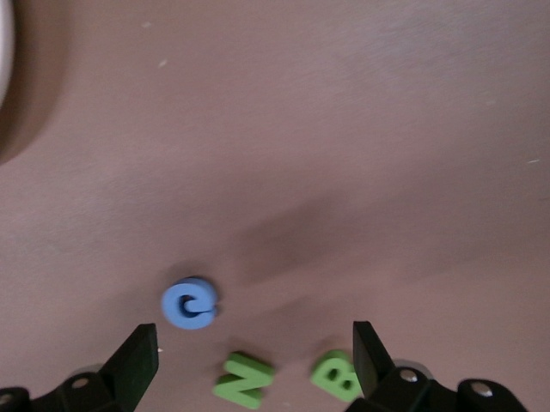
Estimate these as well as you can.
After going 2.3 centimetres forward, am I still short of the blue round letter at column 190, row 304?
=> yes
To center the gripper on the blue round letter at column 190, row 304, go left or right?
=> The answer is left.
